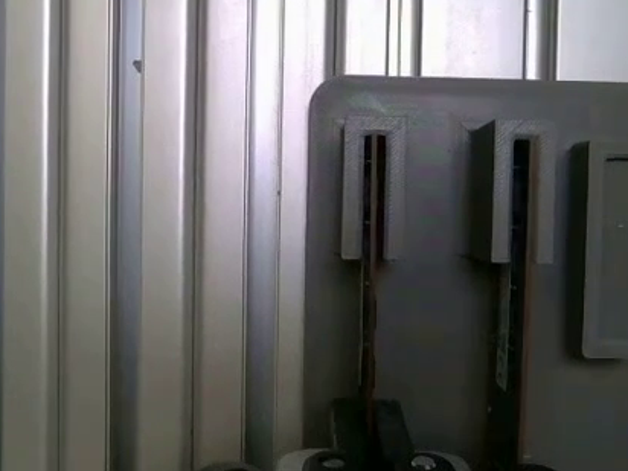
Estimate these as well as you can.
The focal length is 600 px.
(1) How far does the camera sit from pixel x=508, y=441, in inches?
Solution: 6.4 in
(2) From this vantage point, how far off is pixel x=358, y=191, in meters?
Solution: 0.150 m
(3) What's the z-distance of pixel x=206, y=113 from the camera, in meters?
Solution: 0.172 m
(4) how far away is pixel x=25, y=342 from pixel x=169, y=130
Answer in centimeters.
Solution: 7.4 cm
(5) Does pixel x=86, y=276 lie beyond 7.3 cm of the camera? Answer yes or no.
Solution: yes
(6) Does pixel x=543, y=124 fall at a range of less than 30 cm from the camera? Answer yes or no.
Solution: yes
